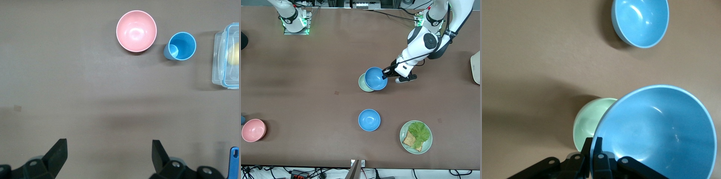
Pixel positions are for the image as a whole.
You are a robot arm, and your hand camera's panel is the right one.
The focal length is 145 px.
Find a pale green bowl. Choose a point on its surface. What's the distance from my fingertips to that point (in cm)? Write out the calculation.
Where the fingertips would meet: at (593, 145), depth ≈ 16.4 cm
Pale green bowl: at (588, 121), depth ≈ 31.9 cm
Forward = object depth - fingertip depth = 31.9 - 16.4 = 15.5 cm
Right of the fingertips ≈ -2.1 cm
Down from the fingertips ≈ 0.4 cm
Distance = √(forward² + right² + down²) = √(15.5² + (-2.1)² + 0.4²) = 15.6 cm
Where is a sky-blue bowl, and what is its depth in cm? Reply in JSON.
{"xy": [657, 130], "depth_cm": 17.2}
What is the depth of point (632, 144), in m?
0.173
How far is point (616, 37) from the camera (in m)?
0.332
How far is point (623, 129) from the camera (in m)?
0.167
